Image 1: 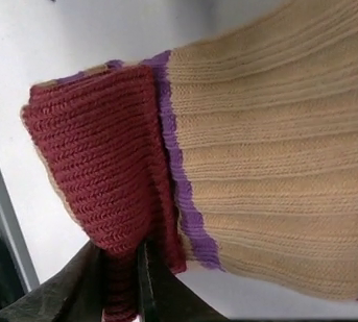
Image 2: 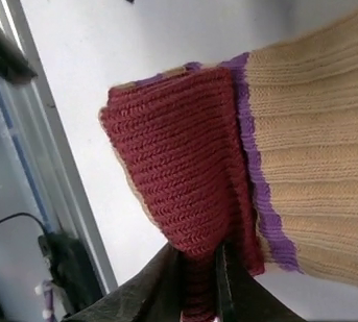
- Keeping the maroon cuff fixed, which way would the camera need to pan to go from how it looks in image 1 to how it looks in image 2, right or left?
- left
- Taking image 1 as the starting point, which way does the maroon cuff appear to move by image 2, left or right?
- right
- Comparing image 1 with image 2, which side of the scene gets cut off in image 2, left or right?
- right
